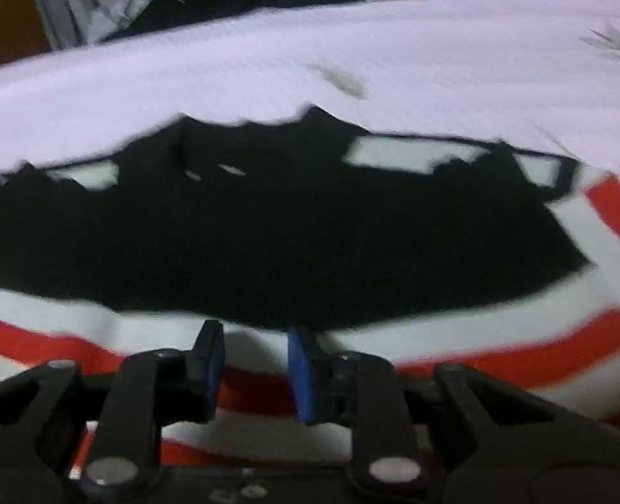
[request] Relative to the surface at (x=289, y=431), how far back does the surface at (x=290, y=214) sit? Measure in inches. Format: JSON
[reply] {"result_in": 3.2}
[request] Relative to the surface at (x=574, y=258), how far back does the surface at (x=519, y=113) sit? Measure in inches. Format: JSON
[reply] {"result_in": 3.6}
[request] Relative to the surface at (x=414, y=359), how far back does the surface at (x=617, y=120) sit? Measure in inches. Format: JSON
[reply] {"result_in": 3.2}
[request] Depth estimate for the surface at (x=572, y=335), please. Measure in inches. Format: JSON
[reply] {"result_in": 6.1}
